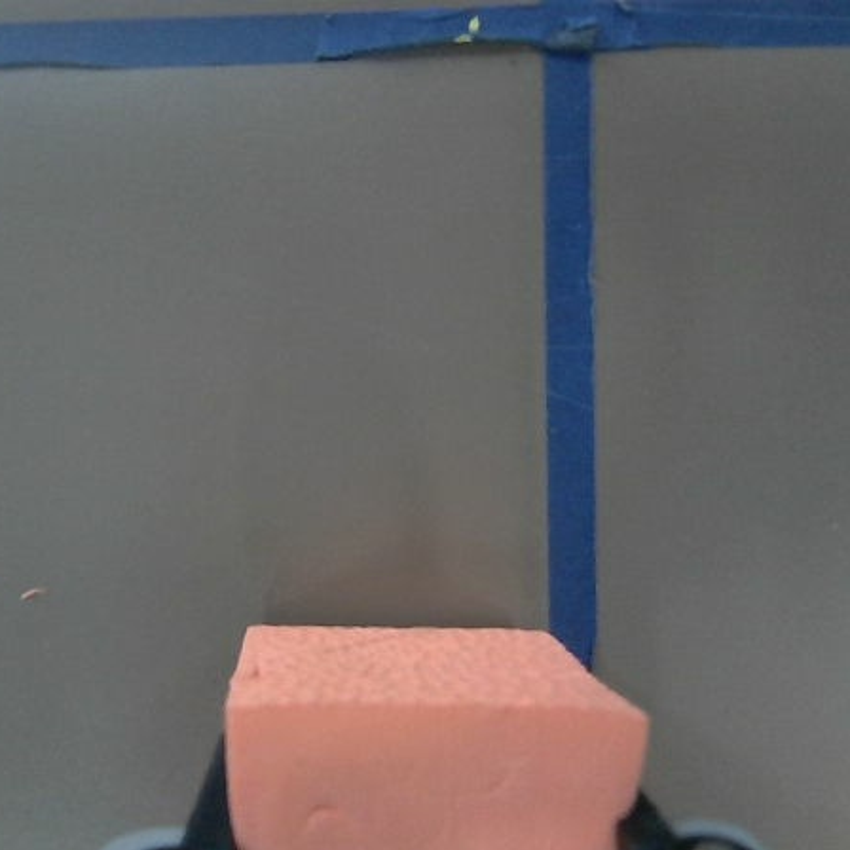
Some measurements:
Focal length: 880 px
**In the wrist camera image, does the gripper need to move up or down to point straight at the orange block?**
up

